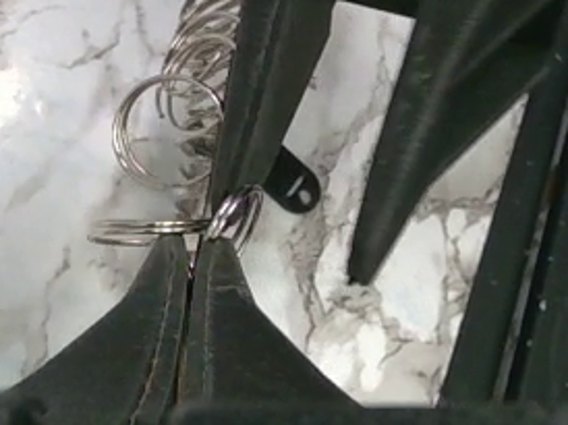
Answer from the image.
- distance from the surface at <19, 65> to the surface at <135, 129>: 5.0 centimetres
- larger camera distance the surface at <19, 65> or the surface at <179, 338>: the surface at <19, 65>
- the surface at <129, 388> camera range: 8.1 centimetres
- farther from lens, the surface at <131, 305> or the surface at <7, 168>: the surface at <7, 168>
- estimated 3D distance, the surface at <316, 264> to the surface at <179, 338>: 23.7 centimetres
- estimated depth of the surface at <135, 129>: 31.4 centimetres
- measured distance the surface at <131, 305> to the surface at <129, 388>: 2.7 centimetres
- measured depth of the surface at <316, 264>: 33.4 centimetres
